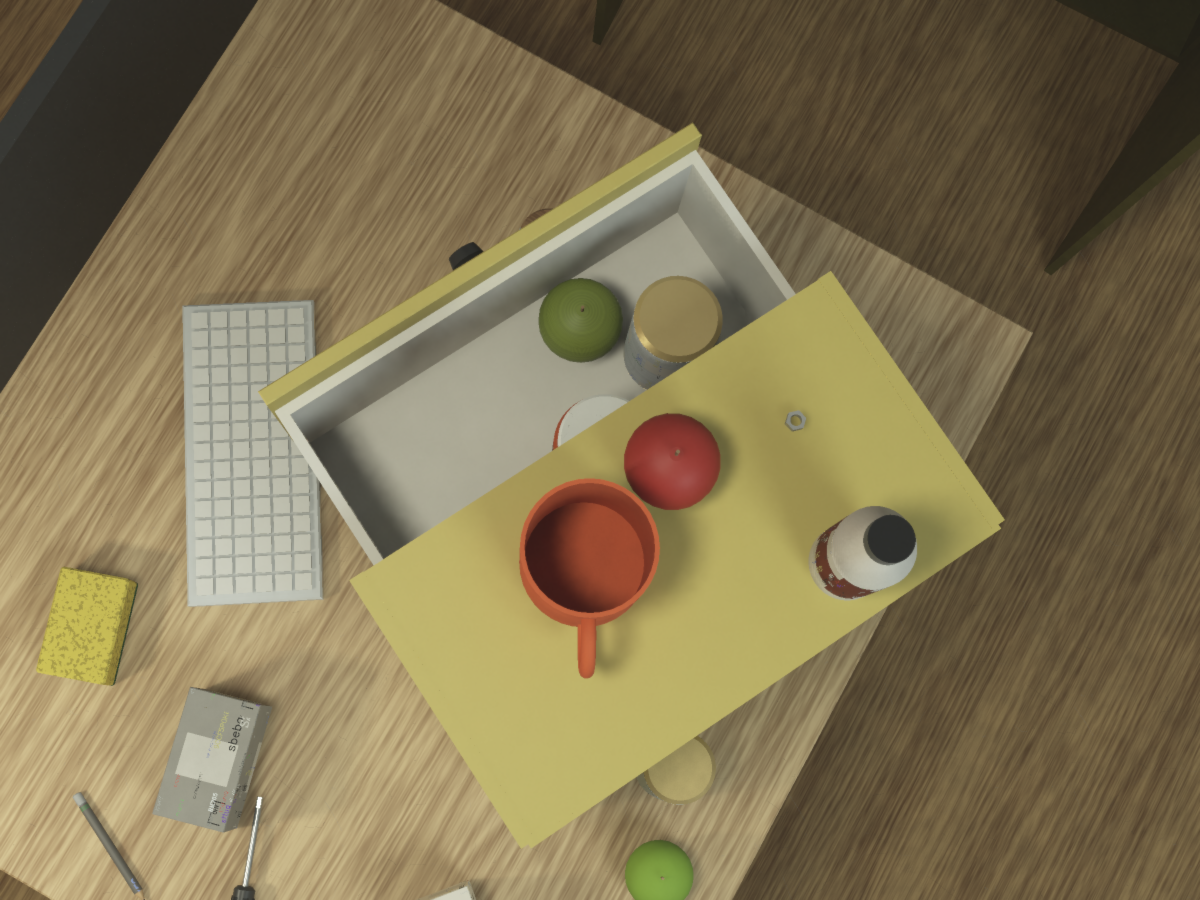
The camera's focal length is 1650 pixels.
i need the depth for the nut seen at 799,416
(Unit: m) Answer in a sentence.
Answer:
The nut seen at 799,416 appears at a camera distance of 1.16 meters.
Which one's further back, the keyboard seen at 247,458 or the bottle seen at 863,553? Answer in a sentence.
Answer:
Comparing the keyboard seen at 247,458 with the bottle seen at 863,553, the object at greater depth is the keyboard.
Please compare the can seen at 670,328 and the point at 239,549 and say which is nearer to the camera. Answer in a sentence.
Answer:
Between the can seen at 670,328 and the point at 239,549, the one more in the foreground is the can seen at 670,328.
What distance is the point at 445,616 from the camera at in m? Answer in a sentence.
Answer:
The z-distance from the camera to the point at 445,616 is 1.13 meters.
